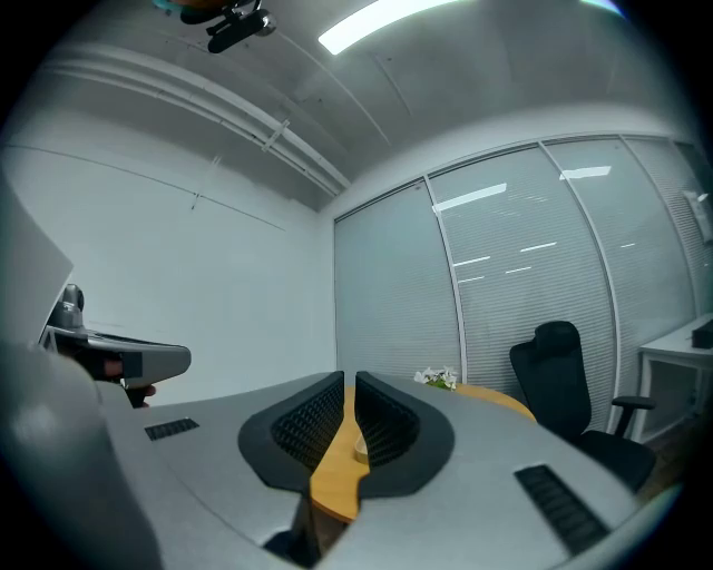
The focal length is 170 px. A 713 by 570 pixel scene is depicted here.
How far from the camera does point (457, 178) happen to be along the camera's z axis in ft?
3.614

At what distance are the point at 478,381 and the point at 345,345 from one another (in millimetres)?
1032

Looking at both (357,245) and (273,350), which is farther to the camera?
(357,245)

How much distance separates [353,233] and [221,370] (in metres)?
1.517

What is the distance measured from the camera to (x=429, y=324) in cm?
108.1

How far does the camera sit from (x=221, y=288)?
92.3 centimetres

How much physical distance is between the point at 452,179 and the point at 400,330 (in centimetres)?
127.3

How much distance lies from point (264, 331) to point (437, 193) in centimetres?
170.4

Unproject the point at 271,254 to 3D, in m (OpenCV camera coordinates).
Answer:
(-0.692, -0.263, 1.289)

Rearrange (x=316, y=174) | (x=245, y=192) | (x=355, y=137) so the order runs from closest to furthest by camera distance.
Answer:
(x=245, y=192), (x=316, y=174), (x=355, y=137)

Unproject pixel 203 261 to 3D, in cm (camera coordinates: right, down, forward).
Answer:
(-96.9, -16.2, 85.3)

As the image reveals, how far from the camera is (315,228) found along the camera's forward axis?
71.48 inches

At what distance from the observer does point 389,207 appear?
4.643 ft

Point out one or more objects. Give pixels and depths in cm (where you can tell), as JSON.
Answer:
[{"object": "thin slit", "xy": [349, 377], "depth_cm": 133.5}, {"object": "container", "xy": [362, 449]}]

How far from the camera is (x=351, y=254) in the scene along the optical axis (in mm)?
1553

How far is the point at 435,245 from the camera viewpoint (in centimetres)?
114.9

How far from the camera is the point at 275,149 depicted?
111.7 centimetres

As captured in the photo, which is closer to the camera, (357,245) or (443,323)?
(443,323)
